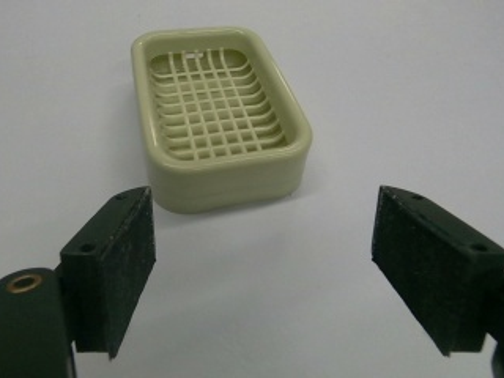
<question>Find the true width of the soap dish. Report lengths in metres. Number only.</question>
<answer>0.082</answer>
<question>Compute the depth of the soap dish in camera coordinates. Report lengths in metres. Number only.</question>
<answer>0.202</answer>
